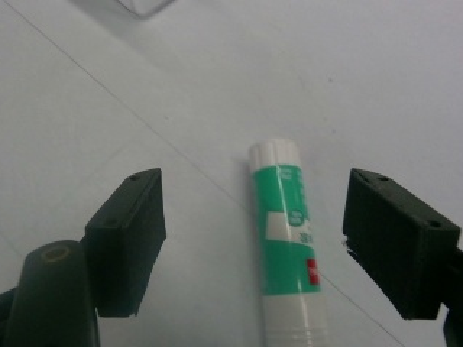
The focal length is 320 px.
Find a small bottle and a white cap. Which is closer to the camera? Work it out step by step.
Small bottle: pixel (294, 300), depth ≈ 12.9 cm
White cap: pixel (272, 152), depth ≈ 15.3 cm
Compare the depths: 12.9 < 15.3
Closer to the camera: small bottle
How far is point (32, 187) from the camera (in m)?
0.167
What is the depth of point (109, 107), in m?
0.186
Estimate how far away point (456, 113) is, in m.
0.193
